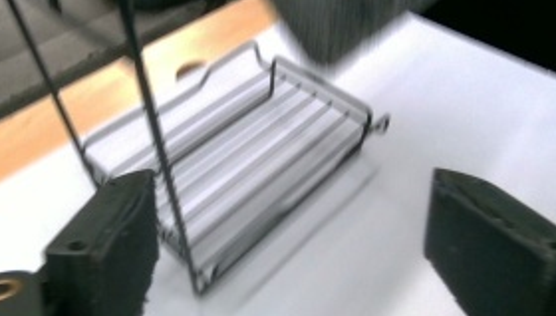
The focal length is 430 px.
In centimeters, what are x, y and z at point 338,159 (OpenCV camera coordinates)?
(5.2, 0.2, 38.5)

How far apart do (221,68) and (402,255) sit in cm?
26.8

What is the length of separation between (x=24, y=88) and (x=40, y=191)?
1.223 m

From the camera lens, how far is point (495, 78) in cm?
48.3

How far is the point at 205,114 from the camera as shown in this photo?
0.414 meters

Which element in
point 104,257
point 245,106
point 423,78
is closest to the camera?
point 104,257

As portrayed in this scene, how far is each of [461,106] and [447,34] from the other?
0.137 m

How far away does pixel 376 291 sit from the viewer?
0.991ft

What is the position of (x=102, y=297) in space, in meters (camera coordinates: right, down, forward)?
(-0.027, 0.022, 0.065)

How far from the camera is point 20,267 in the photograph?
0.957ft

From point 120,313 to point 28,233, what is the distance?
293 mm

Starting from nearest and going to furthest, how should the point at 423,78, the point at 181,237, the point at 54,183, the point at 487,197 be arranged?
the point at 487,197
the point at 181,237
the point at 54,183
the point at 423,78

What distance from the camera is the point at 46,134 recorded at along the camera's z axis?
40.7 centimetres

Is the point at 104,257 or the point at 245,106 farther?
the point at 245,106

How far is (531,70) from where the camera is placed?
0.495 metres

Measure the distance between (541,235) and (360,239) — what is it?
26.4 centimetres

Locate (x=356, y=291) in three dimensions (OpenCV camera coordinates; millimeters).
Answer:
(54, 93, 301)

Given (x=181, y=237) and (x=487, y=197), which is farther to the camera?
(x=181, y=237)

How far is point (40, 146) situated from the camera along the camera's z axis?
0.395m

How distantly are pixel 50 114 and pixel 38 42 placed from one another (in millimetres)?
1326

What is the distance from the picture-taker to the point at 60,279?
0.209 ft

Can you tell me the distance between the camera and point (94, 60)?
57.84 inches

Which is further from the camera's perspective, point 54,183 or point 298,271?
point 54,183
